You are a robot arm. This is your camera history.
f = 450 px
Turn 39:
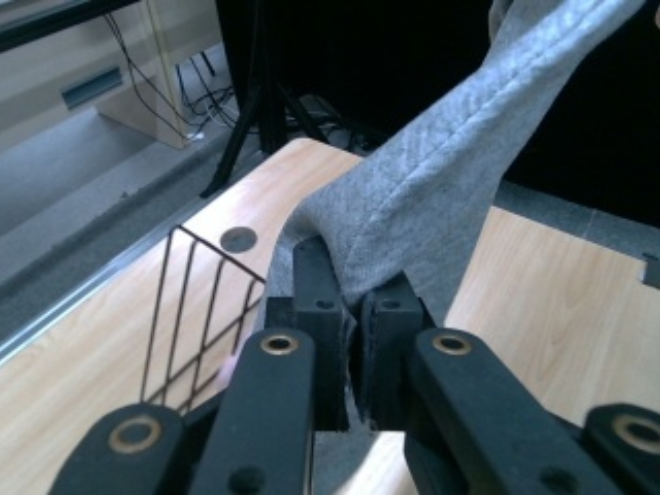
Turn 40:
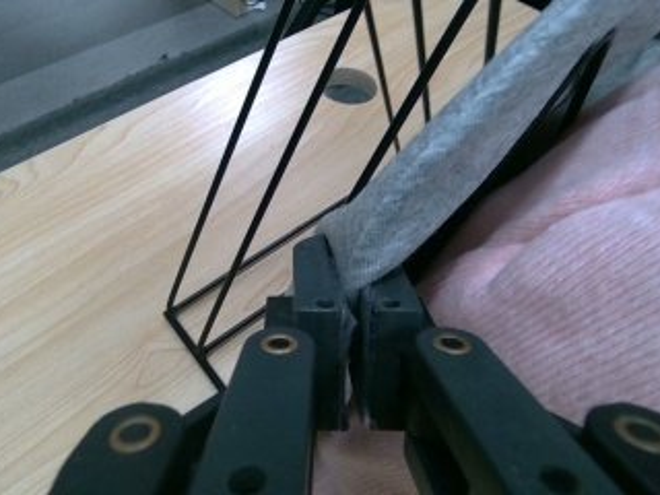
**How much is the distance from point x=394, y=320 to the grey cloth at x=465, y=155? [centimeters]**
about 3.5 cm

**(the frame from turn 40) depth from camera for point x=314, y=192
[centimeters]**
about 30.5 cm

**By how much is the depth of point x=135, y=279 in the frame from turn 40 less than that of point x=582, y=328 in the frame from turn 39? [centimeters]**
24.7 cm

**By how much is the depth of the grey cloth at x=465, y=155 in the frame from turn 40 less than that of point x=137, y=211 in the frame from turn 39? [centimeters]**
140.7 cm

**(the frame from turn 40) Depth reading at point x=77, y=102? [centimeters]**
about 116.3 cm

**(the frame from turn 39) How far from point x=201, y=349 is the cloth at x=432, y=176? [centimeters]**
about 42.2 cm

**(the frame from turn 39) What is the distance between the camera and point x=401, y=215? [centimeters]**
about 9.0 cm

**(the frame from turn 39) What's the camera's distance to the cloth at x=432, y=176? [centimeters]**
about 8.7 cm

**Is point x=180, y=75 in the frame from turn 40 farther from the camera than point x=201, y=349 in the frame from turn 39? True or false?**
true

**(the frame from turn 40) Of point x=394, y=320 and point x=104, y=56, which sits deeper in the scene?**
point x=104, y=56

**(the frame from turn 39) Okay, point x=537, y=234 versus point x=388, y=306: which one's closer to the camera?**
point x=388, y=306

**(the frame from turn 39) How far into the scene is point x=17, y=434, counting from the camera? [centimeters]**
about 40.2 cm

